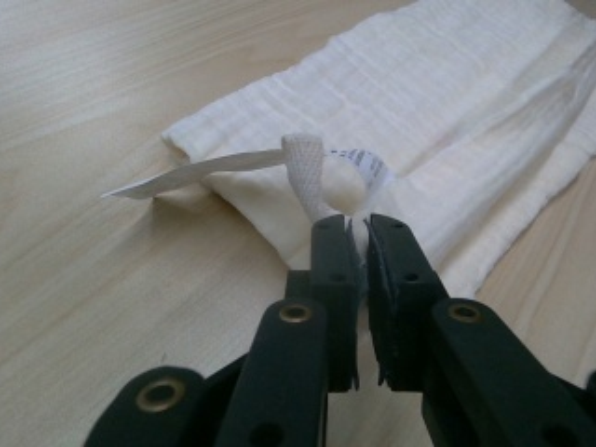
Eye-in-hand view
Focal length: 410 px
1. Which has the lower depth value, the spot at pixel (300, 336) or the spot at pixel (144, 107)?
spot at pixel (300, 336)
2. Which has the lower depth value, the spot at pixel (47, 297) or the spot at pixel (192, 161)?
spot at pixel (47, 297)
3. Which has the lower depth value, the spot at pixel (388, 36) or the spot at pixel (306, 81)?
spot at pixel (306, 81)
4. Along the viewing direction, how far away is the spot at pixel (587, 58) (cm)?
22.8
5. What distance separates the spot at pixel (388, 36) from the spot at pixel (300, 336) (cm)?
21.2
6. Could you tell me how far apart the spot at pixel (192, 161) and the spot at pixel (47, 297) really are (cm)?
6.7
